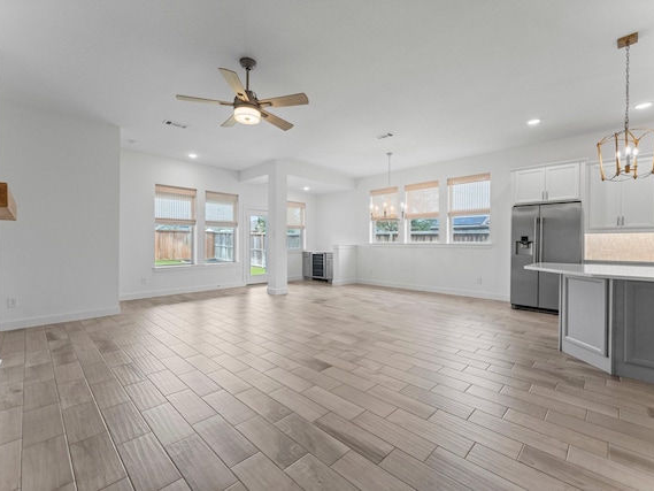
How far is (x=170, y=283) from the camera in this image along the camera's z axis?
6.54 m

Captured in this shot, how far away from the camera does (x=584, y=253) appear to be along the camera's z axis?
197 inches

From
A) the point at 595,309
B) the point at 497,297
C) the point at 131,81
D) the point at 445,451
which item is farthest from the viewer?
the point at 497,297

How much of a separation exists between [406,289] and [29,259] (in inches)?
271

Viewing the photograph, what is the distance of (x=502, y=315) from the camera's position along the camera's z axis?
187 inches

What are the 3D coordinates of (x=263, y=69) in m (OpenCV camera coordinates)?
(-0.65, -1.81, 3.15)

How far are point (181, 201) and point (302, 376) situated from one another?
5564 mm

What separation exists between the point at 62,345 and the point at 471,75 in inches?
208

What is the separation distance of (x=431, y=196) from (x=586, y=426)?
18.8 ft

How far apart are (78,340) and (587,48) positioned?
6.00 meters

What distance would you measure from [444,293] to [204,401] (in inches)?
227

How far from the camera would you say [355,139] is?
5396mm

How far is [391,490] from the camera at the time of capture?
1.37m

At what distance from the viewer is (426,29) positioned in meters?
2.58

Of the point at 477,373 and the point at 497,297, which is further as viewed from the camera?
the point at 497,297

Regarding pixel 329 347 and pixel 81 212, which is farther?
pixel 81 212

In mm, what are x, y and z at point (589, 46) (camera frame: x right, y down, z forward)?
(2375, -1799, 2775)

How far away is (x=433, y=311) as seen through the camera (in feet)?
16.5

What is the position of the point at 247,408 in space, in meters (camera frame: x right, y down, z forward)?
(-0.53, 1.11, 2.07)

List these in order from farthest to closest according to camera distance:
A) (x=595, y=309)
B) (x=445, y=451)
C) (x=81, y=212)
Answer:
(x=81, y=212) → (x=595, y=309) → (x=445, y=451)

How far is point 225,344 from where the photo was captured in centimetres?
338

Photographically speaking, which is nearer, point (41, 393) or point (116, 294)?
point (41, 393)

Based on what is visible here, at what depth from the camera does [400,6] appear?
2326mm
